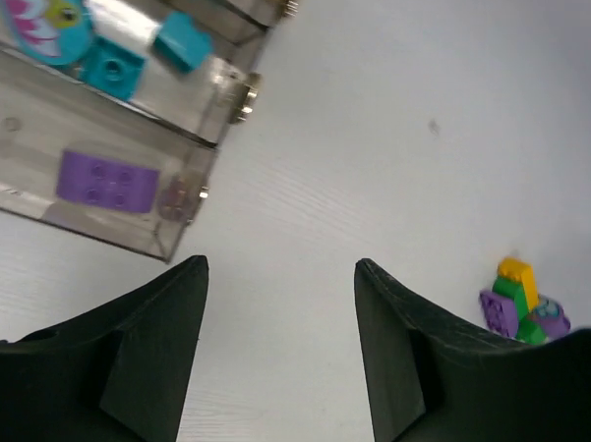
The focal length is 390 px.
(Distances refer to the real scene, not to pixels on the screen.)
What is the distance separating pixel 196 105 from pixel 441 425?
268mm

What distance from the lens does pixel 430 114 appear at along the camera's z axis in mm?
379

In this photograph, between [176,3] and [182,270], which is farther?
[176,3]

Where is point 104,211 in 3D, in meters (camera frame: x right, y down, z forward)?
(-0.136, -0.007, 0.273)

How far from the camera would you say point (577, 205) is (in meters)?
0.524

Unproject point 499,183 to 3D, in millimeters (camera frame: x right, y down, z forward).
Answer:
(236, -44, 445)

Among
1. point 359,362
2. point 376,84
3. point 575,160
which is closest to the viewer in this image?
point 376,84

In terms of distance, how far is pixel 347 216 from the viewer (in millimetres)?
364

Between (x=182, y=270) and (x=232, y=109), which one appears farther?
(x=232, y=109)

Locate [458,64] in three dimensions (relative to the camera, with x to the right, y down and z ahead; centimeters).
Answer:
(16.3, -15.7, 38.2)

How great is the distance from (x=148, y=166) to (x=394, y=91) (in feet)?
0.748

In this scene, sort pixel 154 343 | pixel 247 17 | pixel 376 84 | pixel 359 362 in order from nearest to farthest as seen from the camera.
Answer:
pixel 154 343, pixel 247 17, pixel 376 84, pixel 359 362

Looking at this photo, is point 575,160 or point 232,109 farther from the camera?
point 575,160

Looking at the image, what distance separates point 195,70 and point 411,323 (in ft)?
0.837

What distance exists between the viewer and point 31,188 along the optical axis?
250 millimetres

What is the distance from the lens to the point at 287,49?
0.999ft

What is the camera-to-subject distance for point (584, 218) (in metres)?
0.538

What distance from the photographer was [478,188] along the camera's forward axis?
0.431 meters

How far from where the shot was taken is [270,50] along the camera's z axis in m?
0.299

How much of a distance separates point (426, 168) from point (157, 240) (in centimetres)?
26.7

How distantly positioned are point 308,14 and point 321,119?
0.083 meters

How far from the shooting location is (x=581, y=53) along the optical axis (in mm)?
459

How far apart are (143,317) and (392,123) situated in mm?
324
